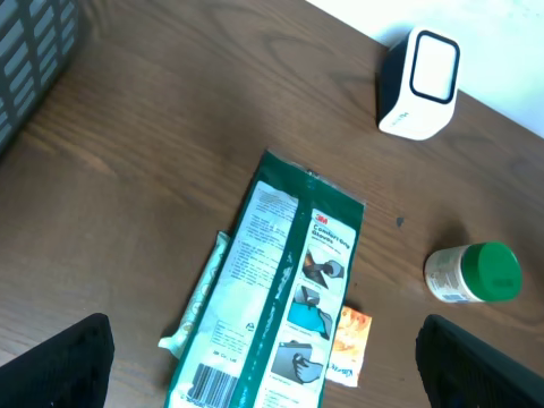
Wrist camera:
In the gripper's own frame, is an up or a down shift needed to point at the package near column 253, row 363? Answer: Down
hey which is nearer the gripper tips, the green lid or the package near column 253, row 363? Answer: The package
